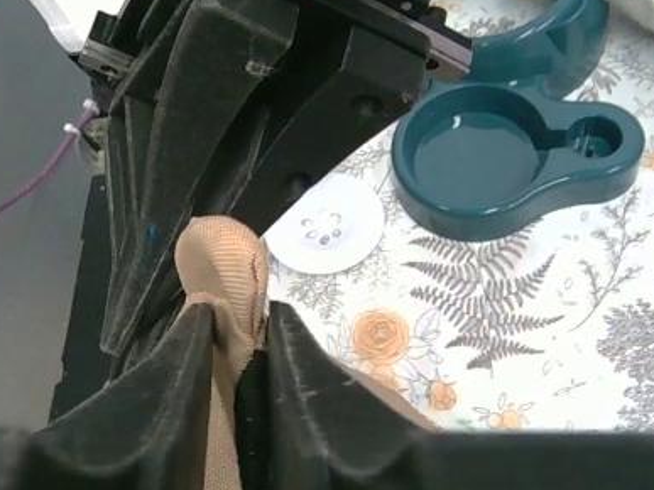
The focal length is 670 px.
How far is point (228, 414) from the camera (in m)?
0.137
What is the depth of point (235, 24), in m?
0.137
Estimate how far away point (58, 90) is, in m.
0.665
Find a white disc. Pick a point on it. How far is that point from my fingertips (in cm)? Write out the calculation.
Where the fingertips would meet: at (241, 317), depth ≈ 14.9 cm
White disc: at (332, 228), depth ≈ 50.0 cm
Ahead = object depth - fingertip depth = 50.0 - 14.9 = 35.1 cm
Right of the fingertips ≈ 6.5 cm
Down from the fingertips ≈ -2.2 cm
Straight-line distance = √(ahead² + right² + down²) = √(35.1² + 6.5² + (-2.2)²) = 35.8 cm
